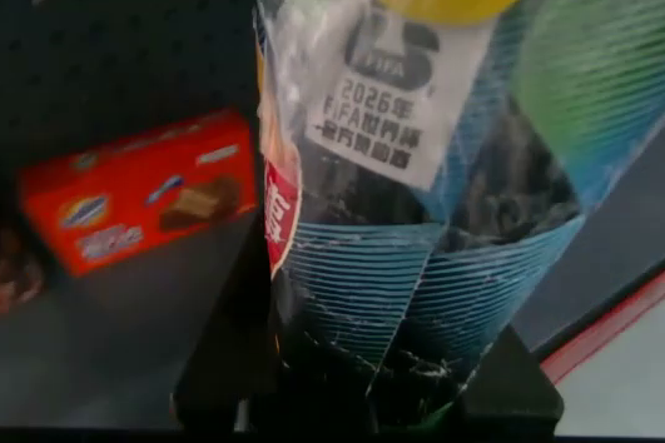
Width of the orange box please.
10.2 cm
Length of the orange box (longest side)?
17.9 cm
